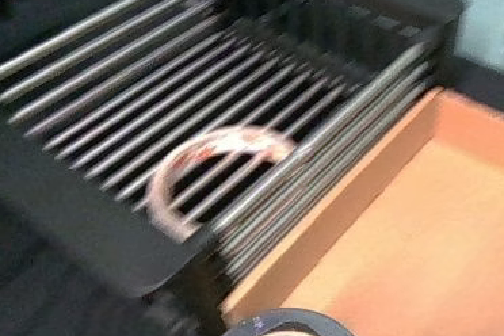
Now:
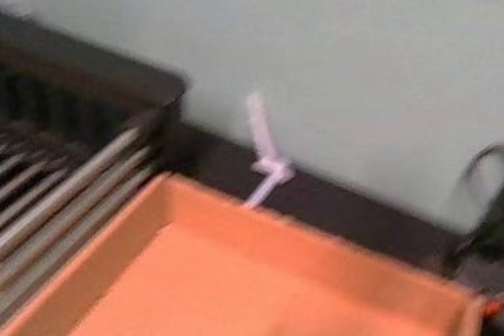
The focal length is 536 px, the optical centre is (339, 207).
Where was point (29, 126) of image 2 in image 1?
[313, 48]
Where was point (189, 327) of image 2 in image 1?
[455, 229]
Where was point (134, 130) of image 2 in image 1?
[419, 45]
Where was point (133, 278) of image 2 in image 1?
[404, 183]
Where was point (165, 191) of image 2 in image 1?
[437, 106]
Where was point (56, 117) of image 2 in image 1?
[340, 38]
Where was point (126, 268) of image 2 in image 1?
[398, 174]
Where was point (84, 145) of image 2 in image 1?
[360, 65]
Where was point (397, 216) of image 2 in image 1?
out of view
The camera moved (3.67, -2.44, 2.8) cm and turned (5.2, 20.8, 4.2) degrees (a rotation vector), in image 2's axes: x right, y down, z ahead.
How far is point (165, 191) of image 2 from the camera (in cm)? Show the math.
Same point in image 1: (437, 106)
Lens distortion: small
Corrected for the turn = (437, 106) rotated by (-5.2, -20.8, -4.2) degrees = (234, 156)
Parallax in x = 234 - 165 = 69 px
Pixels from centre = 234 - 339 = -105 px
Depth = (focal length * move right - pixels from centre * move ahead) / parallax = (536 * 3.67 - (-105) * 2.8) / 69 = (1967.12 - (-294)) / 69 = 2261.12 / 69 = 32.8 cm
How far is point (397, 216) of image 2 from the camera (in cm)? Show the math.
Same point in image 1: out of view, so can't triangulate
Depth ~ 39.3 cm
